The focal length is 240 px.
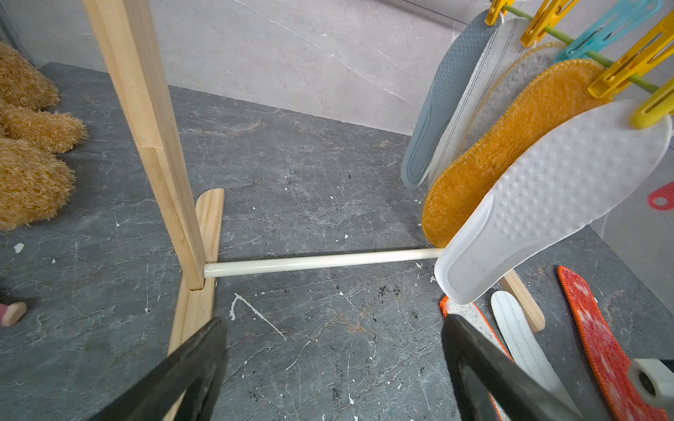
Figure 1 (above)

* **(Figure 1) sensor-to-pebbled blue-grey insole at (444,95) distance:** 12 inches
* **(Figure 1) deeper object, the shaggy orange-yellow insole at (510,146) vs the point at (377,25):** The point at (377,25)
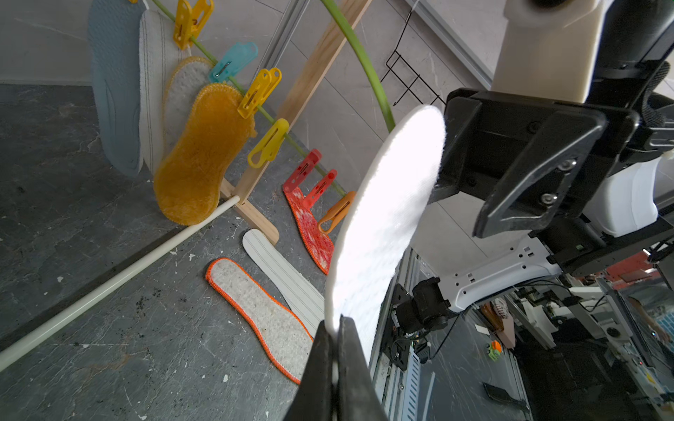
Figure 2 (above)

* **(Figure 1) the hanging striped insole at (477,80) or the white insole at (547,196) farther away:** The hanging striped insole
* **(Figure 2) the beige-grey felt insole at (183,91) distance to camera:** 10 inches
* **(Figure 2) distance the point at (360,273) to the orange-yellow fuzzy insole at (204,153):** 10 inches
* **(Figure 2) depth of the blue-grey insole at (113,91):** 11 inches
